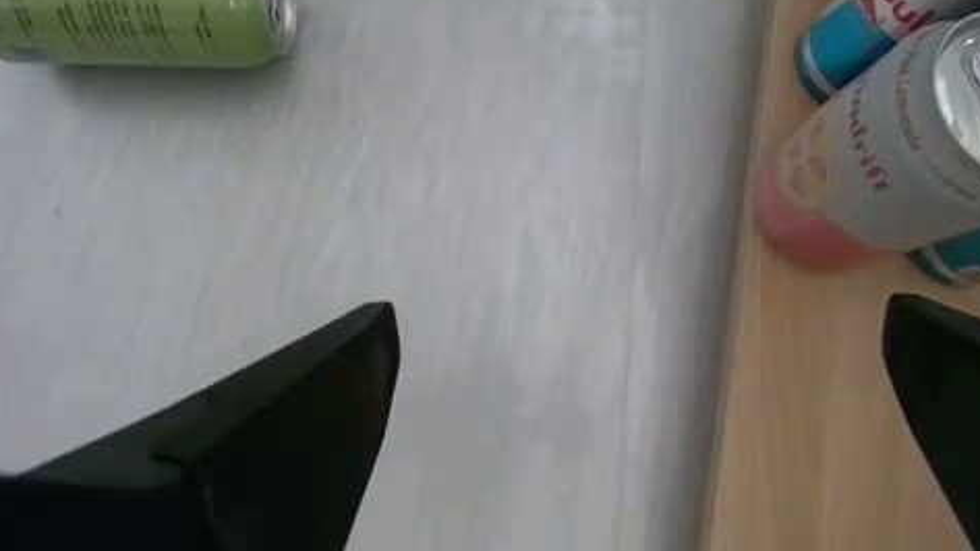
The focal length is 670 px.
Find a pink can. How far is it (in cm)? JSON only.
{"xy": [954, 137], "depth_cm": 18.8}
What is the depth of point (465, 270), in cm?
33.1
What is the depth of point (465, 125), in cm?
34.9
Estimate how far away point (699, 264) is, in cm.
34.9
